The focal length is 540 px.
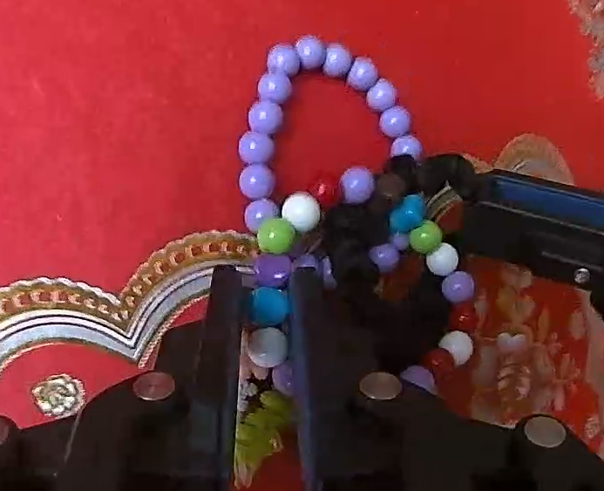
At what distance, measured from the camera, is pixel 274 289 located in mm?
129

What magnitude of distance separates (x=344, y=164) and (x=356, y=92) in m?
0.024

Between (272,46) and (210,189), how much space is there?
1.89 inches

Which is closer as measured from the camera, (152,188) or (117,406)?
(117,406)

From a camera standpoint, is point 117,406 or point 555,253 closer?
point 117,406

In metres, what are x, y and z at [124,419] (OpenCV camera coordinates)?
(-0.026, 0.027, 0.074)

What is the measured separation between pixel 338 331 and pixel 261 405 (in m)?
0.042

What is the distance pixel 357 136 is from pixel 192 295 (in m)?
0.069

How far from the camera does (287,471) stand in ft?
0.473

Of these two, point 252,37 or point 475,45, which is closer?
point 252,37

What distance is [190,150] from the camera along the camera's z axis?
138 mm

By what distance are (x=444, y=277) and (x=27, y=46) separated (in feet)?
0.437

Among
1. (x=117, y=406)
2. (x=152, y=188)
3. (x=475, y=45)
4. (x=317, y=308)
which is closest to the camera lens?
(x=117, y=406)

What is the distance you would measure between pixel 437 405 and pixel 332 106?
0.102 metres

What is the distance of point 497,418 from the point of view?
0.182 metres

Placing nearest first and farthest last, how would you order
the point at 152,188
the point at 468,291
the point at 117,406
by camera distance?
the point at 117,406, the point at 152,188, the point at 468,291

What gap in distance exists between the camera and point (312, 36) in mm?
158

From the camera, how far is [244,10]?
0.148m

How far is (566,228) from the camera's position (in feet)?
0.450

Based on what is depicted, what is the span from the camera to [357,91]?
6.35 inches

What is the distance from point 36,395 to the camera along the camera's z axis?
116 millimetres

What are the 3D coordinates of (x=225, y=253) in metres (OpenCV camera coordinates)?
(-0.020, 0.002, 0.140)

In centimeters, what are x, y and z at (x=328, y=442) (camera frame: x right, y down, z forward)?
(0.4, 3.0, 7.8)
